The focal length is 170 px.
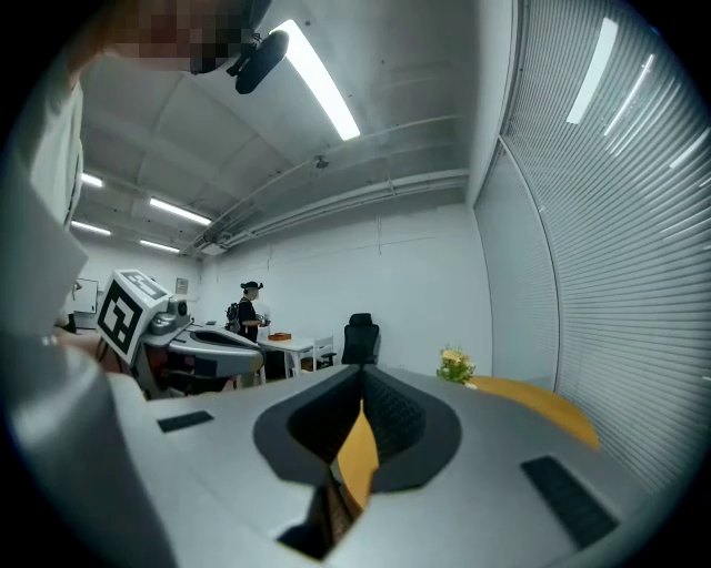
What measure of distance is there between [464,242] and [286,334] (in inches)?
115.40

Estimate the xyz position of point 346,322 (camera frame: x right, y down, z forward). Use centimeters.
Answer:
(-21.5, 63.5, 255.1)

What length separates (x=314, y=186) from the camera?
2.85m

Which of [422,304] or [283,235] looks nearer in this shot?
[422,304]

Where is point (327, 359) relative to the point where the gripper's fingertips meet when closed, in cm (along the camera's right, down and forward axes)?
(-44.9, 104.3, 208.0)

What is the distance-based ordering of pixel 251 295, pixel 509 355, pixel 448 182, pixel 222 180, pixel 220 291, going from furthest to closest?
pixel 220 291
pixel 222 180
pixel 251 295
pixel 448 182
pixel 509 355

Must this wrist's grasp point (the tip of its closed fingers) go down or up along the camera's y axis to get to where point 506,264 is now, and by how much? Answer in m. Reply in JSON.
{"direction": "up", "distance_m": 0.207}

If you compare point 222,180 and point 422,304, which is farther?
point 222,180

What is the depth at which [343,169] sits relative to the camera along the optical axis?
8.287 feet

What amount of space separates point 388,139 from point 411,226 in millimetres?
1374

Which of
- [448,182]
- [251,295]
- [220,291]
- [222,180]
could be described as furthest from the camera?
[220,291]

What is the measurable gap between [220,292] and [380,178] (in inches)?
206.52

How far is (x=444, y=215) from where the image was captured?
2240mm

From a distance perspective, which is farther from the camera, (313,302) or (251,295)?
(313,302)

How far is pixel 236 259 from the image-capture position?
408.3 centimetres

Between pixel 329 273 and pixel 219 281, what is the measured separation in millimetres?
4135

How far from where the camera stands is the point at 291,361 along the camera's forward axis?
268.8 centimetres

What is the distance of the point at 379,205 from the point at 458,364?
2.70 metres

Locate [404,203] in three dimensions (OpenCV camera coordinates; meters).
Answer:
(0.724, -1.258, 2.516)

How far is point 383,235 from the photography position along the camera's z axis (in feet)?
8.37

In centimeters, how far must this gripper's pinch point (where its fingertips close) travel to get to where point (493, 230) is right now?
197.7

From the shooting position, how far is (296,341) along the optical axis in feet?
7.61

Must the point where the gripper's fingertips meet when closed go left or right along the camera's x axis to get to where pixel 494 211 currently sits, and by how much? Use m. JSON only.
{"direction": "right", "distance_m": 1.317}

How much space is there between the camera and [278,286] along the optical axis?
3.22 m

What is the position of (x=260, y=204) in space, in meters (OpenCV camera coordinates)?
(-2.101, -1.626, 3.065)

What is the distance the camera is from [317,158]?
1.70m

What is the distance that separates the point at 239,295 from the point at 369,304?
3460 mm
